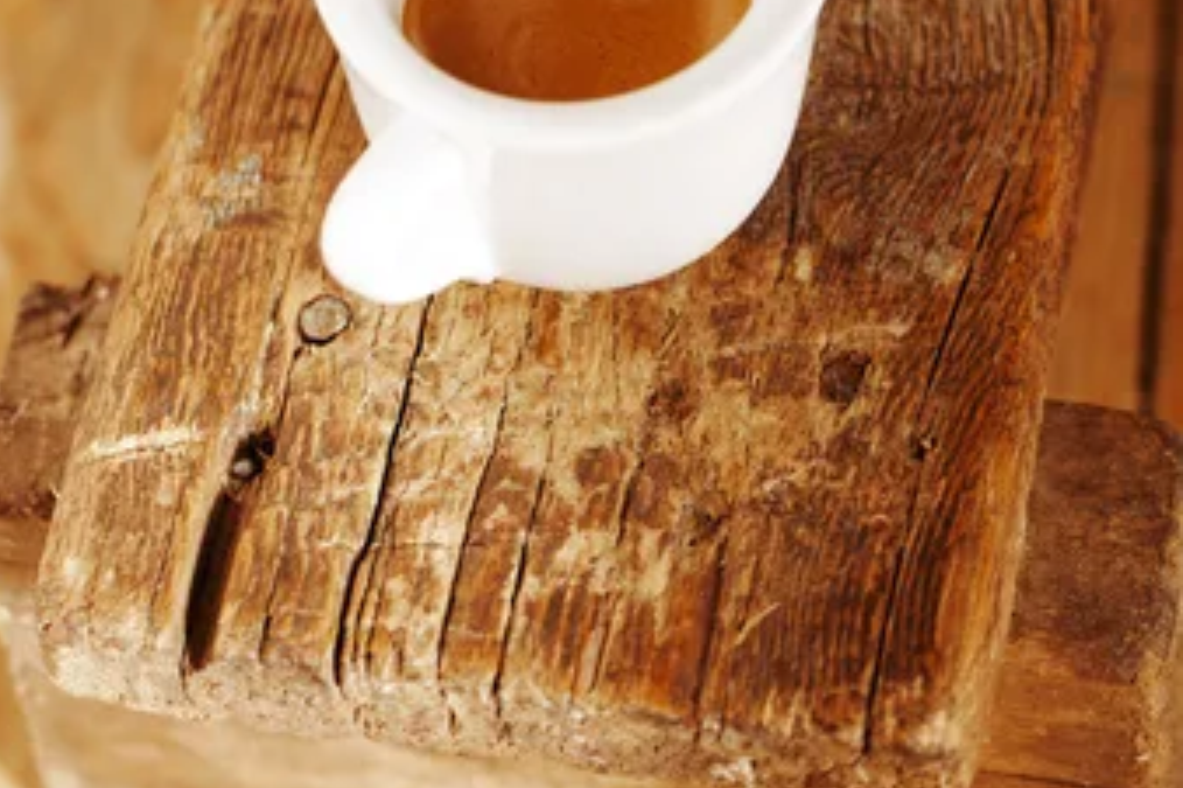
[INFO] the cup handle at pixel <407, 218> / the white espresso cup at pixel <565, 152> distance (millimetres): 21
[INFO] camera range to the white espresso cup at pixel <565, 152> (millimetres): 496
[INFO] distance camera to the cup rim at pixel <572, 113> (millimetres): 497
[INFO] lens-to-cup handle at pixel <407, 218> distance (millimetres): 501
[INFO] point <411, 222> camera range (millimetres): 502
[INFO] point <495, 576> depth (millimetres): 516
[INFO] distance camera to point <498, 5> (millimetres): 525
